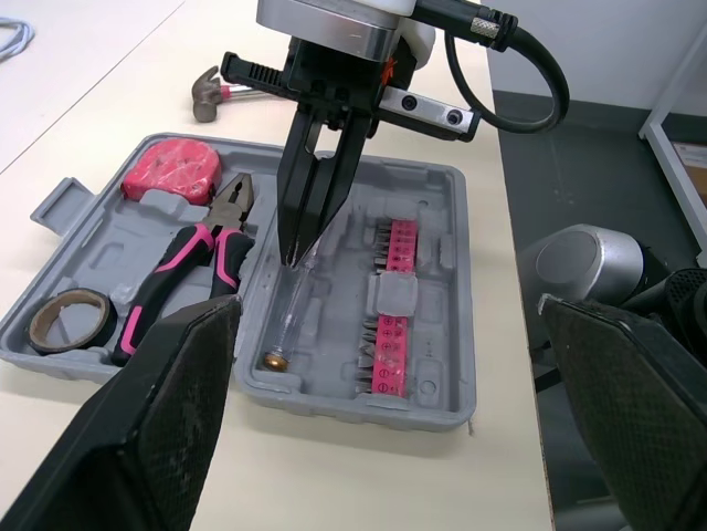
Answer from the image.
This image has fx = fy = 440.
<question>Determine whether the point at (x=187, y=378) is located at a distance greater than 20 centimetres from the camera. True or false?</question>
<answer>false</answer>
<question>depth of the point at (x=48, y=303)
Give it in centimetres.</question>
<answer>Roughly 23.7 centimetres from the viewpoint.</answer>
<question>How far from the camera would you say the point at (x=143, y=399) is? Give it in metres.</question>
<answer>The camera is 0.060 metres from the point at (x=143, y=399).</answer>
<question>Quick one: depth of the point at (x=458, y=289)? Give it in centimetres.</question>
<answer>Maybe 24.8 centimetres.</answer>
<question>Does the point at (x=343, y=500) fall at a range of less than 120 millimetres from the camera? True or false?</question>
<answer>false</answer>
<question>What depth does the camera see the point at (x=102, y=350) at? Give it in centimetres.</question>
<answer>Estimated at 22.3 centimetres.</answer>
